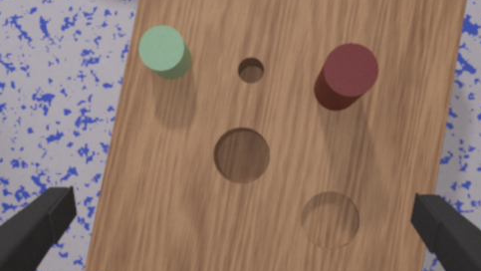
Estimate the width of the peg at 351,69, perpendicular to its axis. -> ~20mm.
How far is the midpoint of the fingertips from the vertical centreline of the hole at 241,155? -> ~18mm.
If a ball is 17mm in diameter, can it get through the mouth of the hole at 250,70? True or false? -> False.
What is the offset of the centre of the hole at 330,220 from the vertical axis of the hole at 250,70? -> ~77mm.
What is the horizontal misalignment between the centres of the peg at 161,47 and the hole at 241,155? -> ~56mm.
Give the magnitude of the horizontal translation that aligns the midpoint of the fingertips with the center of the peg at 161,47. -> ~73mm.
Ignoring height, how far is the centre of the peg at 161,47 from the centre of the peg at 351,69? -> ~78mm.
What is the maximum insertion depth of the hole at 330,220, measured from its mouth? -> ~4mm.
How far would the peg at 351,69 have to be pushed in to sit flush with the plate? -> ~37mm.
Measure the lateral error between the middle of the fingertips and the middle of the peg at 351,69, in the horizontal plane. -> ~61mm.
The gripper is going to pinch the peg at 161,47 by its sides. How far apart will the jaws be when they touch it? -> ~20mm.
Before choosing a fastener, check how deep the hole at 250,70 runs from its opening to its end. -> ~16mm.
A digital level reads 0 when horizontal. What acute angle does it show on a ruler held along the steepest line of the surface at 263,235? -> ~0°.
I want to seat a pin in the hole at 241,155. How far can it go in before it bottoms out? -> ~18mm.
